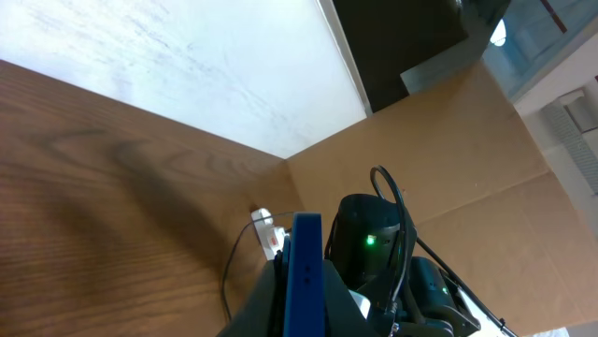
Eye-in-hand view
- how about the phone at x=306, y=272, is it farther than 120 millimetres from the camera
(Y/N)
= N.
- From where the camera stands, is the point at x=85, y=77 or the point at x=193, y=230 closer?
= point at x=85, y=77
- Compute the depth of the point at x=396, y=21 in camera coordinates. (in mm) Digits only.
= 715
- Where along the depth axis is the point at x=549, y=236, counting from the camera? (in mm) Digits only.
= 853
- how far away is the phone at x=306, y=272 from the point at x=335, y=14
(in mm) Digits only.
= 567
- How much is the distance from the point at x=120, y=123 to the point at x=549, y=236? (in mm) Digits only.
= 1095
- What's the camera depth reading for the point at x=335, y=14? (in mm) Digits only.
= 543
